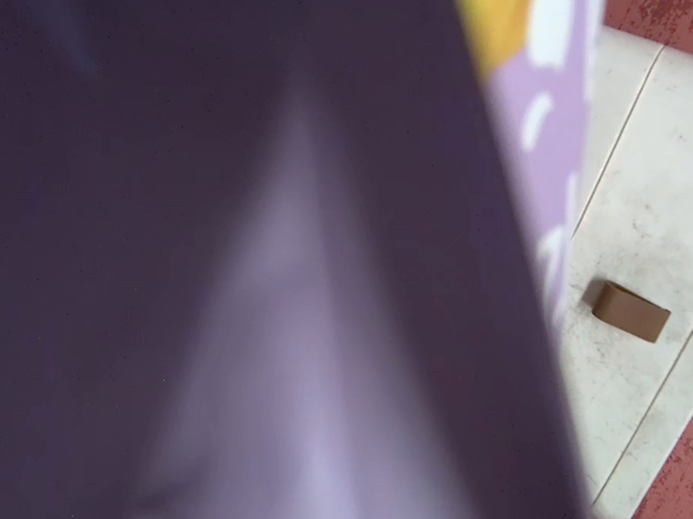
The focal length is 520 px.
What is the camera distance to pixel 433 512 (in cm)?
8.5

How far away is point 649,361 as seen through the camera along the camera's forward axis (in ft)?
0.984

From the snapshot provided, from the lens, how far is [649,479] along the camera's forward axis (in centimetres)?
31.7

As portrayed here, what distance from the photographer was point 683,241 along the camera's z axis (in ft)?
0.906

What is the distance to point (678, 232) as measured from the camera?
27.7cm

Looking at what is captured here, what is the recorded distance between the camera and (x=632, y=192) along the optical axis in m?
0.285

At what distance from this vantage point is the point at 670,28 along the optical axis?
0.530 meters

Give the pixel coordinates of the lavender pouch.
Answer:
[213, 219]

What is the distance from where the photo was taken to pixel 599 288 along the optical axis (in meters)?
0.306
